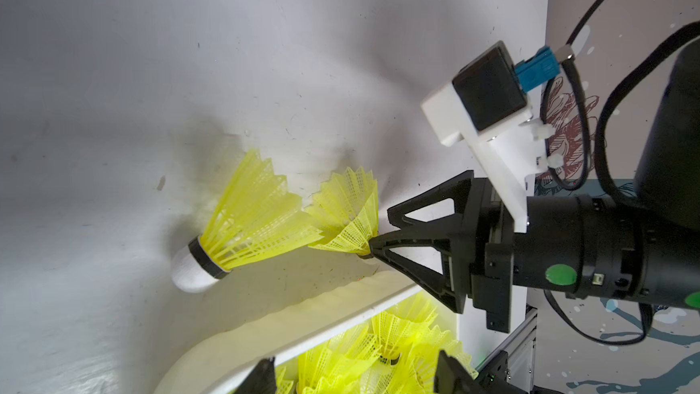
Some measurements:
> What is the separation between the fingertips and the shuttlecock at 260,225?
Measured from the fingertips, the shuttlecock at 260,225 is 0.085 m away.
